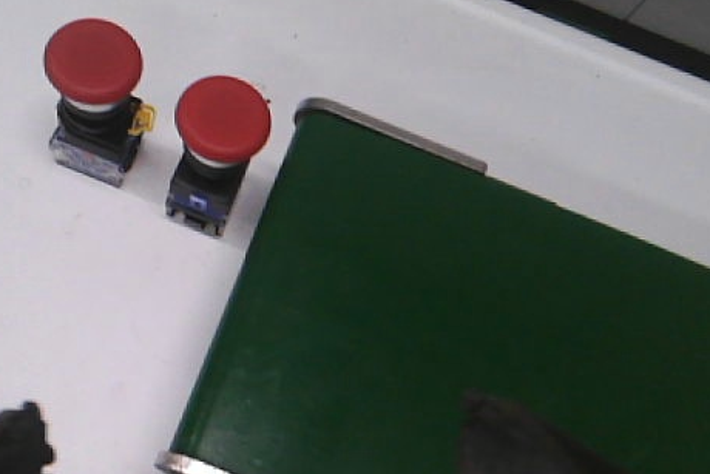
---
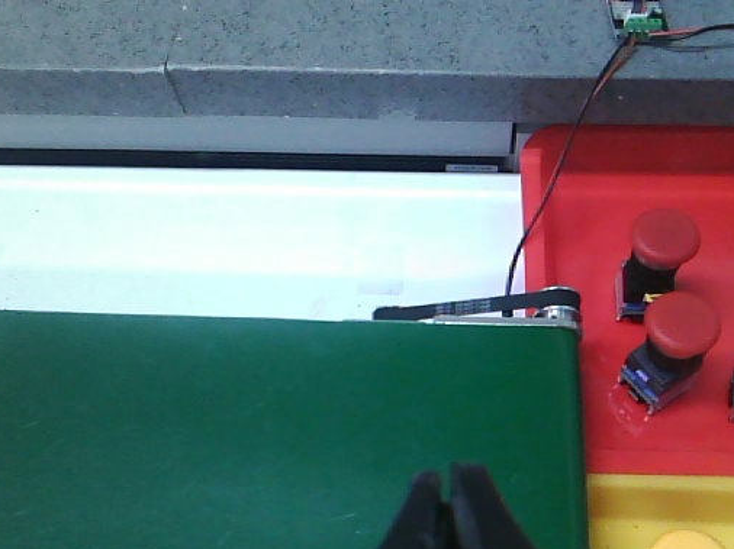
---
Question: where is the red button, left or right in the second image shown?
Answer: Right

